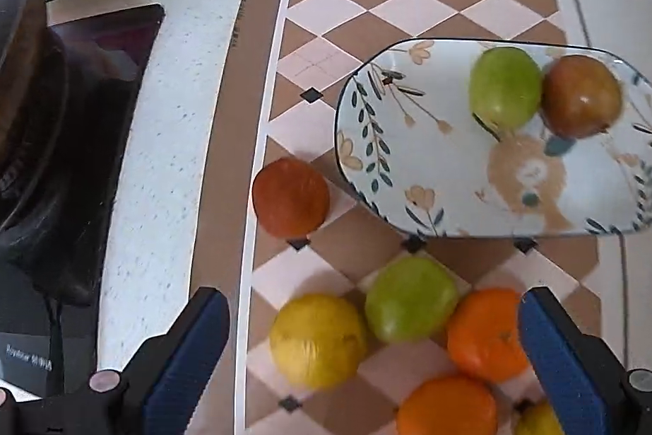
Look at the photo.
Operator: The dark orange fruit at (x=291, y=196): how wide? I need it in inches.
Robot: Close to 2.2 inches.
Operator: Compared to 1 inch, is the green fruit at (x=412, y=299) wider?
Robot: yes
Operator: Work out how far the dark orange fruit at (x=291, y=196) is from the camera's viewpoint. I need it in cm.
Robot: Somewhere near 27.3 centimetres.
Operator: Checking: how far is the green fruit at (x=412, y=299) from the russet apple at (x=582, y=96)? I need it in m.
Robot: approx 0.179 metres
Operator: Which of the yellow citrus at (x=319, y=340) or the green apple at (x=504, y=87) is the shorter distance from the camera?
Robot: The yellow citrus is the nearer one.
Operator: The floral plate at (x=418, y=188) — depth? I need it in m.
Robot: I'd estimate 0.312 metres.
